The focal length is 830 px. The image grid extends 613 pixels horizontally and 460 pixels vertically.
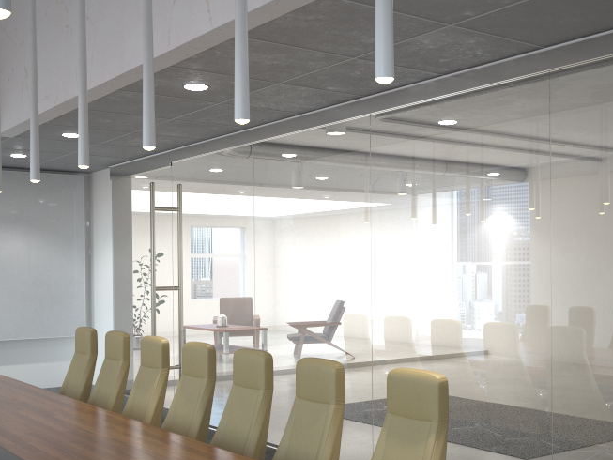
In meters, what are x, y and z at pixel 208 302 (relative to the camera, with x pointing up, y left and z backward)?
(-0.87, 1.16, -9.93)

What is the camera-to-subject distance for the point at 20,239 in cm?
1242

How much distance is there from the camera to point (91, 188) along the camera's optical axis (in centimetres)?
1316

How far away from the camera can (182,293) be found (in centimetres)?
1049

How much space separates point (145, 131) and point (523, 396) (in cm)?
331

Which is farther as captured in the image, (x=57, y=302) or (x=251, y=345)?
(x=57, y=302)

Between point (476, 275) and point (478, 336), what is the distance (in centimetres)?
47

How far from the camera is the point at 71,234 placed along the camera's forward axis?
1286 cm

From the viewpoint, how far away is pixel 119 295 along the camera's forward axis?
39.8 feet

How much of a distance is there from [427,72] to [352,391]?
9.73 feet

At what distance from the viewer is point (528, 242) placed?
5.98 meters

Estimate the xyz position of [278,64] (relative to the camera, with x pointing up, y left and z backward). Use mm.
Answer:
(1241, 209, -6345)

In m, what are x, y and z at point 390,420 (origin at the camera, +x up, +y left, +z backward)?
(-1.06, -0.47, -4.59)

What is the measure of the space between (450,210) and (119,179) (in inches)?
266

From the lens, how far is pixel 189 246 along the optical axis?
408 inches

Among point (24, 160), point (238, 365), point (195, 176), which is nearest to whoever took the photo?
point (238, 365)

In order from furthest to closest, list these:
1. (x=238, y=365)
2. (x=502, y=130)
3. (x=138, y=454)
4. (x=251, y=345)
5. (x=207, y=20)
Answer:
1. (x=251, y=345)
2. (x=502, y=130)
3. (x=238, y=365)
4. (x=207, y=20)
5. (x=138, y=454)

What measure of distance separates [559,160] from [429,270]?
1.53 metres

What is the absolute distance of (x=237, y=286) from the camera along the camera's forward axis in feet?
30.8

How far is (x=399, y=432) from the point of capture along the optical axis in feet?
14.8

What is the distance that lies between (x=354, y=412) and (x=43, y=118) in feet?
13.9

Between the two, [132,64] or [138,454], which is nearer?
[138,454]

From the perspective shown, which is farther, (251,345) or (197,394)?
(251,345)
